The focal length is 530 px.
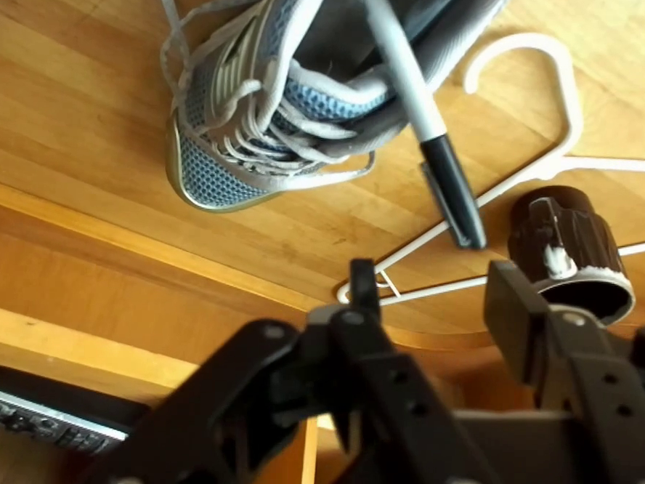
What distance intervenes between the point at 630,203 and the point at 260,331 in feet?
1.22

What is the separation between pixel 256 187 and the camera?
0.32m

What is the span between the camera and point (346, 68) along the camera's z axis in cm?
23.4

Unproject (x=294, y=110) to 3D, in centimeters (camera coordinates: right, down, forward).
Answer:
(-1.2, -5.5, 22.1)

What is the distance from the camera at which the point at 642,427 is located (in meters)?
0.08

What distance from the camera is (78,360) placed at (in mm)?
296

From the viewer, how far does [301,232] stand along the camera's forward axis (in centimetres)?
45.0

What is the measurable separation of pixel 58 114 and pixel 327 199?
0.20 metres

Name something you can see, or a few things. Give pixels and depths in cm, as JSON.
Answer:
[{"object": "dark mug", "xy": [590, 242], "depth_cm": 34.3}, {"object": "capped marker", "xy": [404, 68], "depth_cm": 20.9}]

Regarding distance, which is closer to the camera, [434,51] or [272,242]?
[434,51]

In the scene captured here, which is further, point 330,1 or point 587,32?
point 587,32

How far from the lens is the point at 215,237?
46.3 cm

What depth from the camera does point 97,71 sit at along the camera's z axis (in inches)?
13.30

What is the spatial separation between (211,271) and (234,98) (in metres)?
0.29

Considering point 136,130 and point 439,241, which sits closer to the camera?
point 136,130

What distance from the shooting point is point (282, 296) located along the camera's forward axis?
0.51 metres

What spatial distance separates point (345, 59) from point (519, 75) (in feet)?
0.46

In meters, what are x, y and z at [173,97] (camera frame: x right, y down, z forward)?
(-0.097, -0.095, 0.348)
